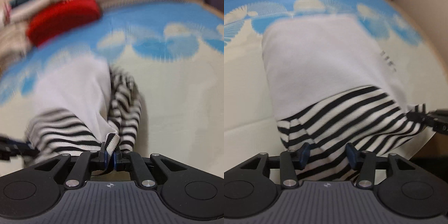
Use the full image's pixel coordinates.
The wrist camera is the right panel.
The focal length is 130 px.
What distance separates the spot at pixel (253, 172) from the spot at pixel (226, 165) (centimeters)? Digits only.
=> 17.6
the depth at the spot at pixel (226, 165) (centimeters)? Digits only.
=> 14.6
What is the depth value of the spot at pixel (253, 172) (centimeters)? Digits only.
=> 5.9
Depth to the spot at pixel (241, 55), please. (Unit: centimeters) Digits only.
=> 22.0
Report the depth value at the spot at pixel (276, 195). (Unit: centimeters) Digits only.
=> 4.6
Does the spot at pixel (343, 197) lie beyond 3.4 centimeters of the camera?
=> Yes.
